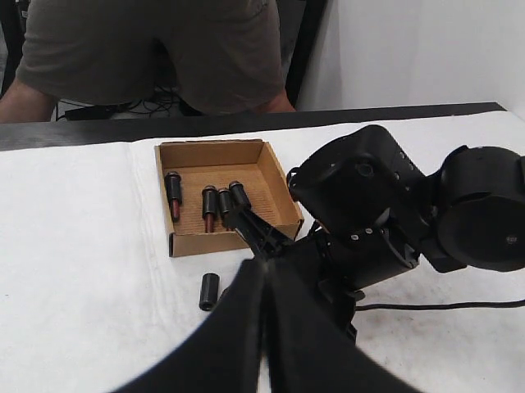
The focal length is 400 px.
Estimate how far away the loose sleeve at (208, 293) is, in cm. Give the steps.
Physical size ≈ 3.6 cm
Edge pixels: (207, 310), (211, 272)
Size in the image = sqrt((211 - 207)^2 + (310 - 272)^2) = 38 px
Depth = focal length * physical size / size in the image = 400 * 3.6 / 38 = 37.9 cm
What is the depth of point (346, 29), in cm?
138.7
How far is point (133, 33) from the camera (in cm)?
90.1
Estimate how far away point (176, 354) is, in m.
0.07
